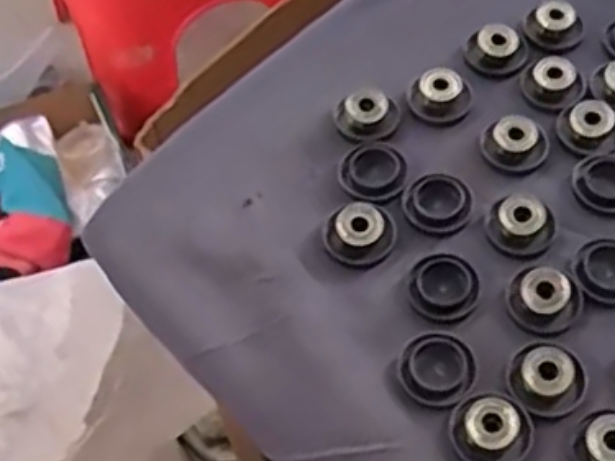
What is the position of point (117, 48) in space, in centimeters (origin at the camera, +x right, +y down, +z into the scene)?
(-20.8, -20.1, 104.0)

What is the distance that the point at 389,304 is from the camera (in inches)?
16.40

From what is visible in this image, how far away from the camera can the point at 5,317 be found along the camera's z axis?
0.594m

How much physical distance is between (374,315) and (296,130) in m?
0.115

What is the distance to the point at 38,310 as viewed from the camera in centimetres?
60.1

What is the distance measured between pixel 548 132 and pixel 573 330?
11.1 cm

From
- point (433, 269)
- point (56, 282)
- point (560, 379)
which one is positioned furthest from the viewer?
point (56, 282)

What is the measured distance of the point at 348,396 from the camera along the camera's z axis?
391mm

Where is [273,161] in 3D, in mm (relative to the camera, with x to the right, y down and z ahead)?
(-17, -34, 463)

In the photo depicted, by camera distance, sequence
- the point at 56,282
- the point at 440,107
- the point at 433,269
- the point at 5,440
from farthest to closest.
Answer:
the point at 56,282 → the point at 5,440 → the point at 440,107 → the point at 433,269

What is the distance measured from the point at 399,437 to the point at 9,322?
0.308 meters

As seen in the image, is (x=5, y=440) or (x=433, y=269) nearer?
(x=433, y=269)

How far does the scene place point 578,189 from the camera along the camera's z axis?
1.435 ft

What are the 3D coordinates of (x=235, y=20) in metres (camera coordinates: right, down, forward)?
(-0.078, -0.229, 1.015)

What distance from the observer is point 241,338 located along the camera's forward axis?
1.345 feet

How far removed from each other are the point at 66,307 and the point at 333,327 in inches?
10.09

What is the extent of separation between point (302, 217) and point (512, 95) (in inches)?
5.17

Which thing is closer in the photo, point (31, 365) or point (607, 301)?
point (607, 301)

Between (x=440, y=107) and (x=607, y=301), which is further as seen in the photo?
(x=440, y=107)

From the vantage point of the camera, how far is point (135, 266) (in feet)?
1.419

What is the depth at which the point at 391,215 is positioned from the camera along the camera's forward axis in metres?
0.438

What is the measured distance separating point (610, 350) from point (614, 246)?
5.2 centimetres

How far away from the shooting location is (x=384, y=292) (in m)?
0.420
